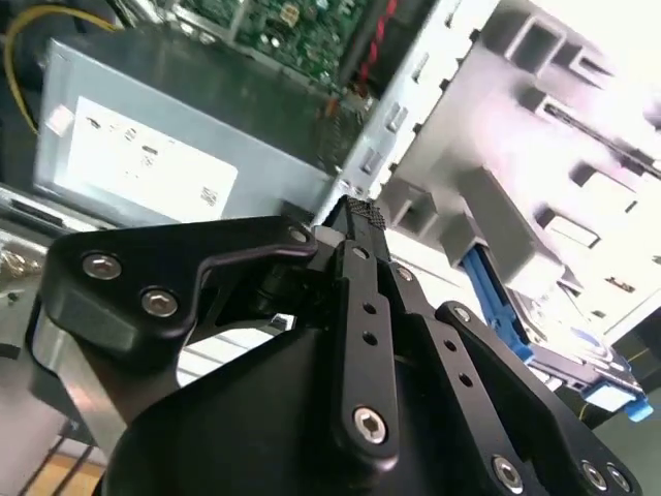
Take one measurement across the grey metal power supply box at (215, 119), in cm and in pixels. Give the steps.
Physical size ≈ 15.8 cm
Edges: (41, 132), (319, 112)
Apparent size = √((319 - 41)² + (132 - 112)²) = 279 px
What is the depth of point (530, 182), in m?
0.358
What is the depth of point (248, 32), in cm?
29.4
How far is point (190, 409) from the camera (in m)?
0.061
